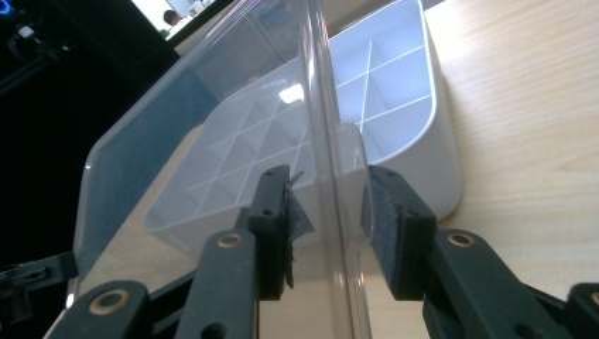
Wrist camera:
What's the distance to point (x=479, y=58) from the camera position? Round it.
Approximately 31 cm.
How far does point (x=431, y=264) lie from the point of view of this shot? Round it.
Point (x=431, y=264) sits about 7 cm away.
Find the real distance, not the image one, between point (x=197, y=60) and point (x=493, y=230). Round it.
Straight line: 23 cm.
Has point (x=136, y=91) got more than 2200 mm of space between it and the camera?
nope
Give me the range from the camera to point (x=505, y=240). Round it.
Looks like 19 cm.
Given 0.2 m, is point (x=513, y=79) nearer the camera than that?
nope
